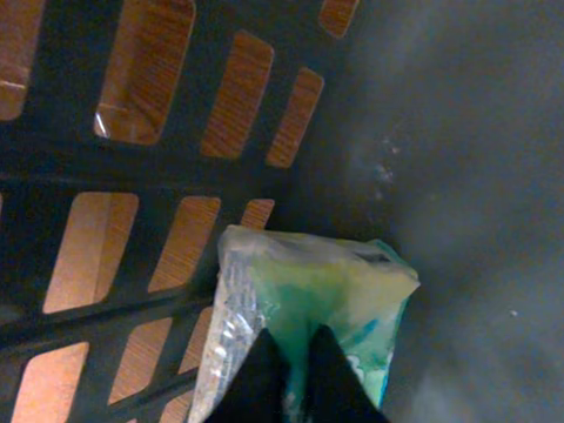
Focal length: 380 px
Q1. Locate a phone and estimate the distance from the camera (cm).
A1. No phone in view, so I can't say.

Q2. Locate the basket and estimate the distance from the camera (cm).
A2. (187, 176), 9 cm

